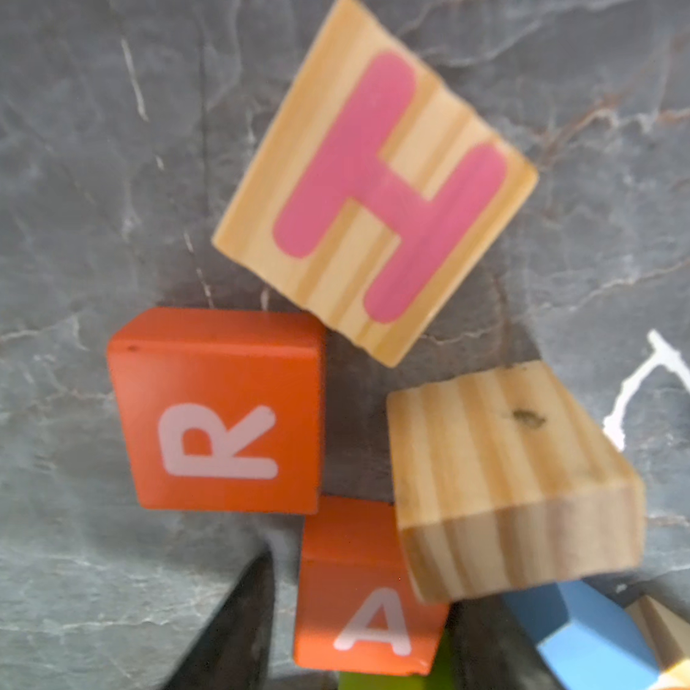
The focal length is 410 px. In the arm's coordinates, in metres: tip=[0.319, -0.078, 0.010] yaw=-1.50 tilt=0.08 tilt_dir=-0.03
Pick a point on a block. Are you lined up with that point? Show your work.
Block: at (372, 630)
Where the gripper would land: (361, 582)
Gap right in the picture ≈ 0.002 m
Gap up in the picture ≈ 0.005 m, after correcting for the viewing angle (in raw pixels, the point is below the landing spot)
Picture right, in the arm's axes = (cos(yaw), sin(yaw)) = (cos(-1.50), sin(-1.50)) = (0.071, -0.997)
Picture up, in the arm's axes = (-sin(yaw), cos(yaw)) = (0.997, 0.071)
Move = gap right × picture right + gap up × picture up = 0.002 × (0.071, -0.997) + 0.005 × (0.997, 0.071) = (0.005, -0.002) m
Target = tip + move = (0.319, -0.078) + (0.005, -0.002) = (0.324, -0.080) m
Distance to move = √(0.005² + (-0.002)²) = 0.005 m
Lined up (within 0.02 m)? 0.005 < 0.02, so yes
